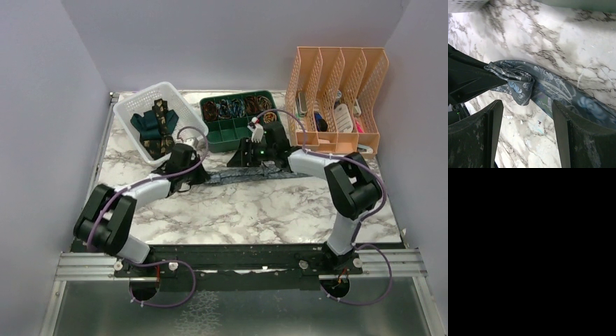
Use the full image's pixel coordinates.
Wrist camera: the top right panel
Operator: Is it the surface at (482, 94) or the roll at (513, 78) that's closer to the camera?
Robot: That would be the roll at (513, 78).
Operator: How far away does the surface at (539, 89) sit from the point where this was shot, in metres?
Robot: The depth is 0.195 metres.
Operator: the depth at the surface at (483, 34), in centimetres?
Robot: Roughly 32.0 centimetres from the viewpoint.
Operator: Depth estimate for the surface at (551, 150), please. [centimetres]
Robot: The depth is 20.6 centimetres.
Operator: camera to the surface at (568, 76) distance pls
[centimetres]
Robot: Roughly 17.1 centimetres.
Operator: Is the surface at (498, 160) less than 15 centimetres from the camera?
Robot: No.
